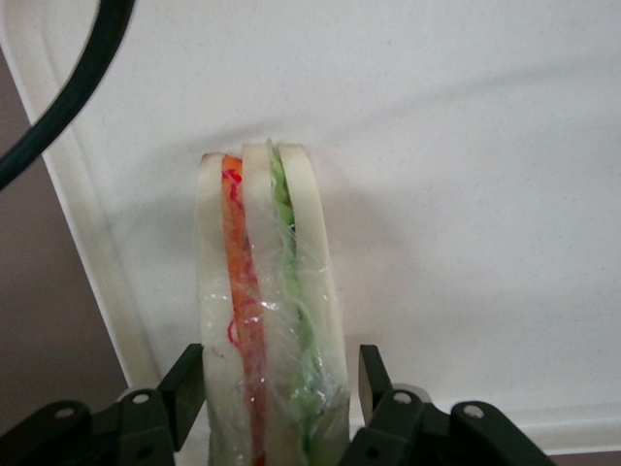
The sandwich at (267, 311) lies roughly 4.6 cm from the fingertips.
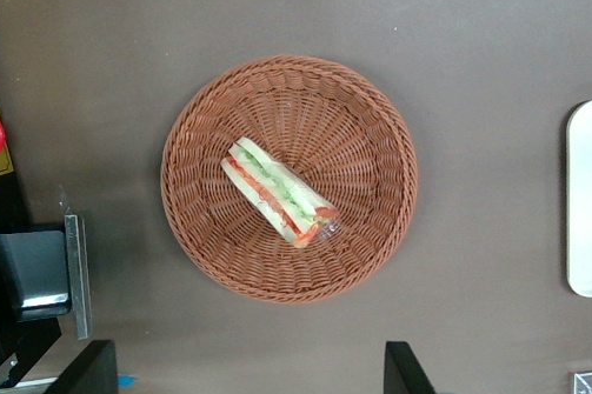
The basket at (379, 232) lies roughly 40.9 cm from the fingertips.
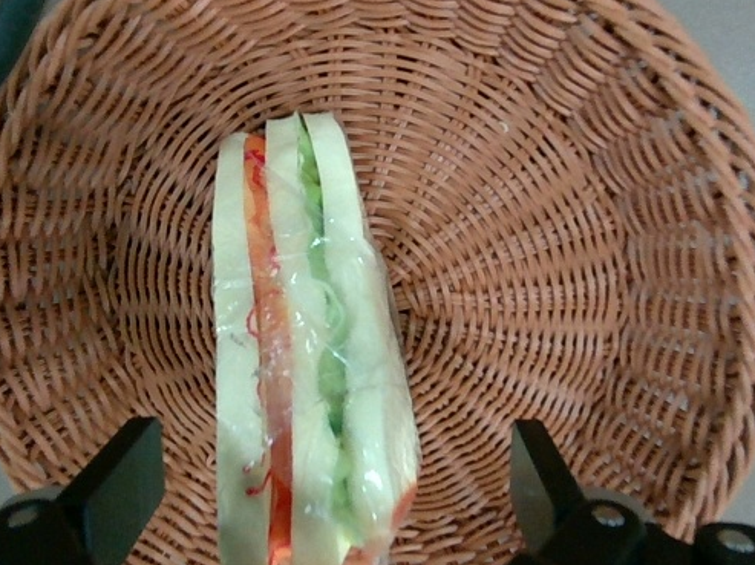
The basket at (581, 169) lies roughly 13.6 cm from the fingertips.
